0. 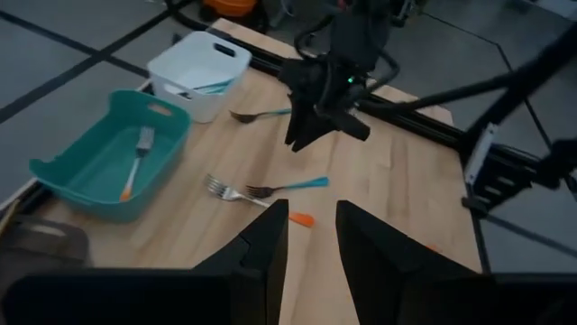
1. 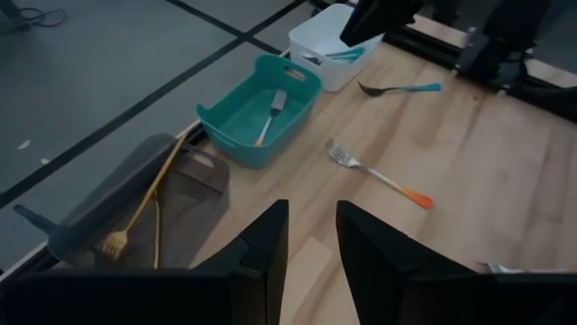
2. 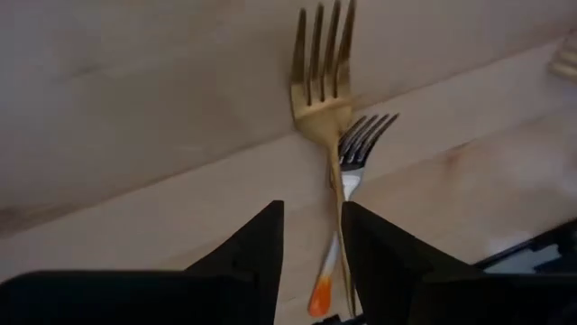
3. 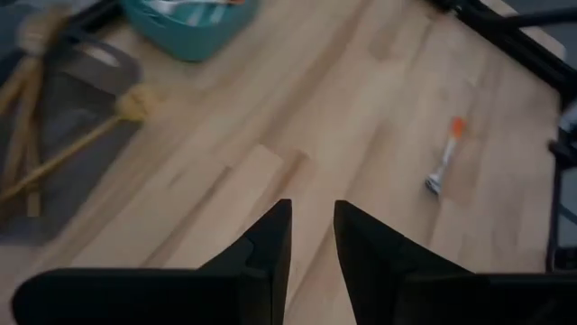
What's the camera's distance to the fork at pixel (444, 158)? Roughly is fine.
47 cm
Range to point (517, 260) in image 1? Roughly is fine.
43 cm
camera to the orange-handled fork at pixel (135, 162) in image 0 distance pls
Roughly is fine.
48 cm
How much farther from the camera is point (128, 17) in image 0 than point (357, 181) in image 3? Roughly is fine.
183 cm
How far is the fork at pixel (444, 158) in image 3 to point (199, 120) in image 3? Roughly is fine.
38 cm
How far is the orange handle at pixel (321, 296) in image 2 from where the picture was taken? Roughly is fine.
22 cm
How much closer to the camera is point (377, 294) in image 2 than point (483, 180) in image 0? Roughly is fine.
73 cm
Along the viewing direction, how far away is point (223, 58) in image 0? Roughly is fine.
68 cm
